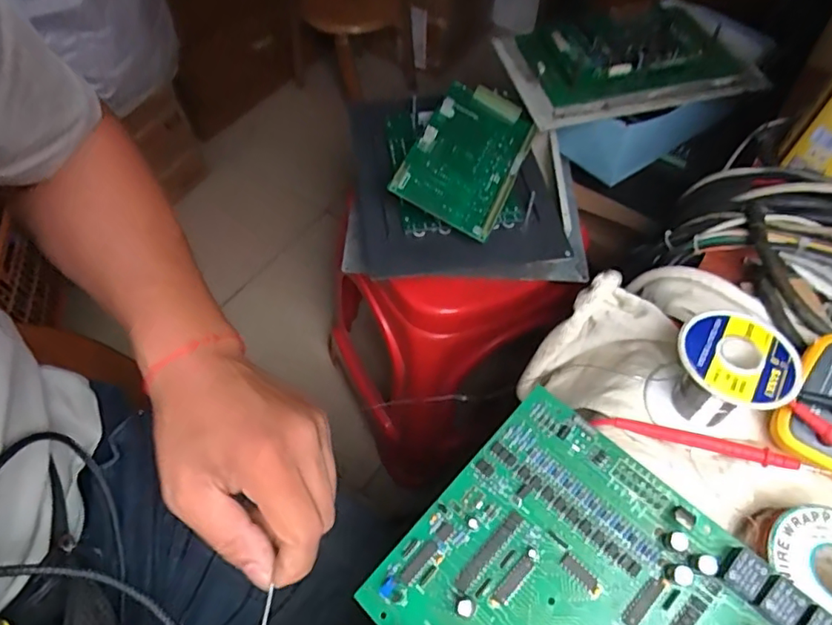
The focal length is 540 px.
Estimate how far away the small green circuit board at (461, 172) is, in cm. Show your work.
Opposite edges: (503, 96), (436, 219)
Physical size ≈ 16.0 cm
Size in pixels = √((503 − 436)² + (219 − 96)²) = 140 px
Depth = focal length × physical size / size in pixels = 540 × 16.0 / 140 = 61.7 cm
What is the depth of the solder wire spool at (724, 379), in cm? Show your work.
Opposite edges: (646, 383), (803, 382)
Physical size ≈ 9.6 cm
Size in pixels = √((803 − 646)² + (383 − 382)²) = 157 px
Depth = focal length × physical size / size in pixels = 540 × 9.6 / 157 = 33.0 cm
